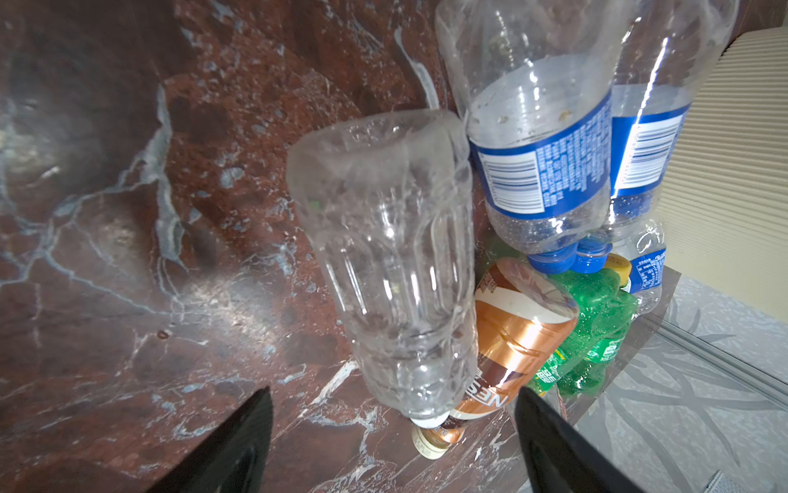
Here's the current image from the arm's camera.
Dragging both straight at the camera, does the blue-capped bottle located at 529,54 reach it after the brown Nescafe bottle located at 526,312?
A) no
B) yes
A) no

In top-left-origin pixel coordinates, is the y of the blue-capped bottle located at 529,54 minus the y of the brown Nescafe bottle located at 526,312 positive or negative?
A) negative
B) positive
A) negative

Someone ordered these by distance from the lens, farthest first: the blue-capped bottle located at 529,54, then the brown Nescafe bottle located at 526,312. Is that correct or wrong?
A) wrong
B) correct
A) wrong

